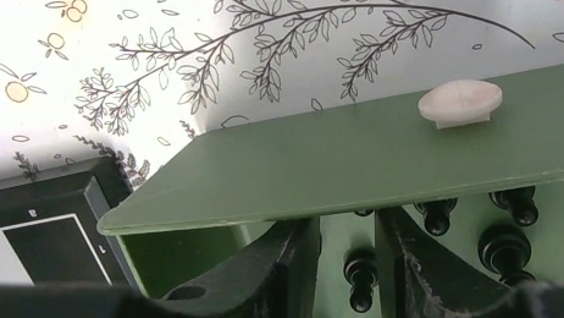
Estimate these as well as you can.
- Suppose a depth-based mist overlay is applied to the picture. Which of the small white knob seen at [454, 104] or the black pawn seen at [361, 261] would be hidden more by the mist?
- the black pawn
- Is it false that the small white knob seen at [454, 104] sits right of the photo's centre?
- no
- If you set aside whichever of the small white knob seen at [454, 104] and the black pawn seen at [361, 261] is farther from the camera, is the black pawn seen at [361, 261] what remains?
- no
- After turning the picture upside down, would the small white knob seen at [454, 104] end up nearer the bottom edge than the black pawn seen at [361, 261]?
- yes
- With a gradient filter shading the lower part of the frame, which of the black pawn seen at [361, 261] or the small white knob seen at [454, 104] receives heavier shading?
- the black pawn
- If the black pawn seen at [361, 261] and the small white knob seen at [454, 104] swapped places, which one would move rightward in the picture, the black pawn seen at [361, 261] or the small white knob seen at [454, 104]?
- the black pawn
